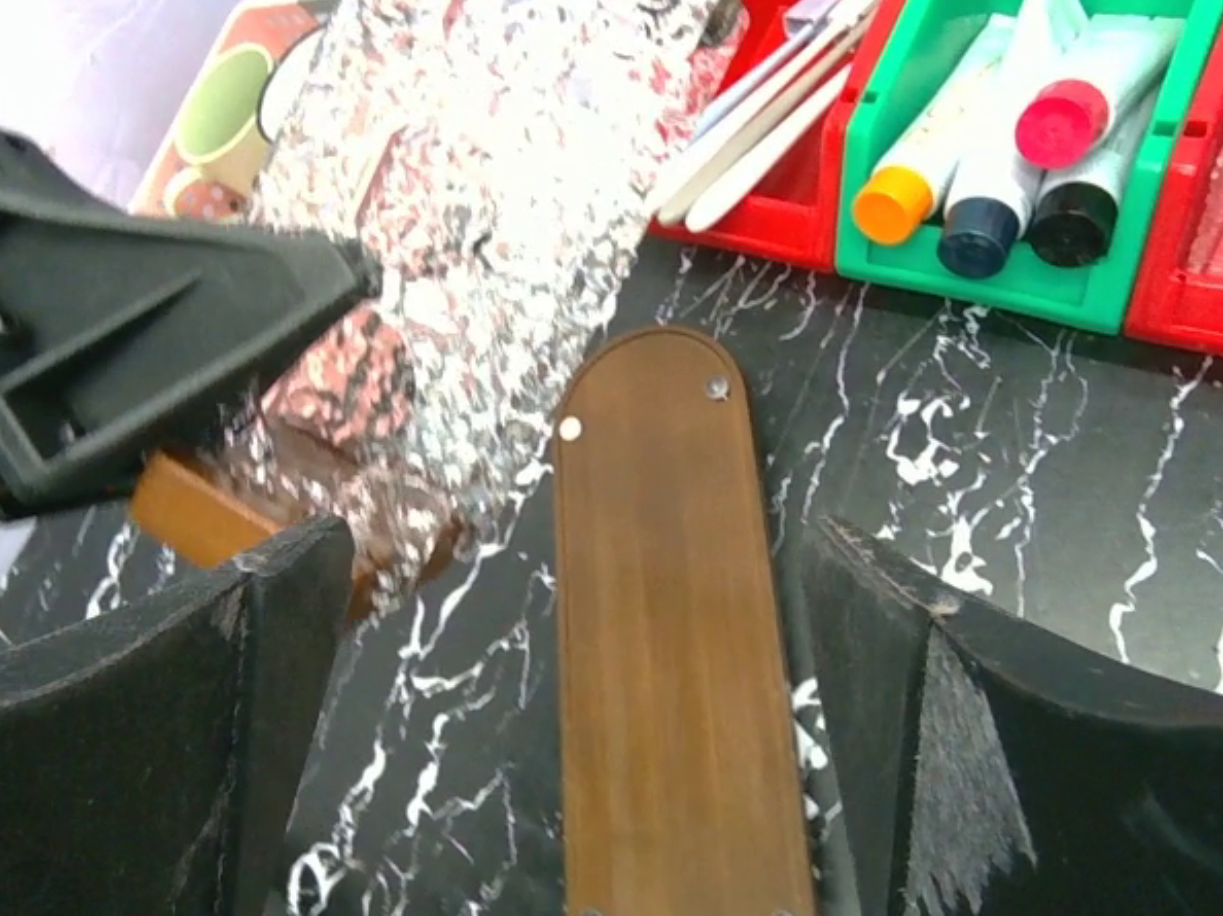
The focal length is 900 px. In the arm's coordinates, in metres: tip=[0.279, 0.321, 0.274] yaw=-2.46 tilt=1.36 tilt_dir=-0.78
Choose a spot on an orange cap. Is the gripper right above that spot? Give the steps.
Orange cap: at (890, 206)
Where the gripper would land: (880, 727)
Error right in the picture ≈ 0.046 m
Error up in the picture ≈ 0.191 m
Picture right, in the arm's axes = (cos(yaw), sin(yaw)) = (cos(-2.46), sin(-2.46)) = (-0.777, -0.630)
Picture up, in the arm's axes = (-sin(yaw), cos(yaw)) = (0.630, -0.777)
Move = error right × picture right + error up × picture up = 0.046 × (-0.777, -0.630) + 0.191 × (0.630, -0.777) = (0.085, -0.177) m
New position = tip + move = (0.279, 0.321) + (0.085, -0.177) = (0.364, 0.144) m
Distance to move = √(0.085² + (-0.177)²) = 0.196 m
Lined up (within 0.02 m)? 0.196 ≥ 0.02, so no
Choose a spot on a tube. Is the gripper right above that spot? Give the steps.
Tube: at (1121, 52)
Where the gripper would land: (880, 727)
Error right in the picture ≈ 0.141 m
Error up in the picture ≈ 0.237 m
Picture right, in the arm's axes = (cos(yaw), sin(yaw)) = (cos(-2.46), sin(-2.46)) = (-0.777, -0.630)
Picture up, in the arm's axes = (-sin(yaw), cos(yaw)) = (0.630, -0.777)
Move = error right × picture right + error up × picture up = 0.141 × (-0.777, -0.630) + 0.237 × (0.630, -0.777) = (0.040, -0.273) m
New position = tip + move = (0.279, 0.321) + (0.040, -0.273) = (0.319, 0.048) m
Distance to move = √(0.040² + (-0.273)²) = 0.276 m
Lined up (within 0.02 m)? 0.276 ≥ 0.02, so no
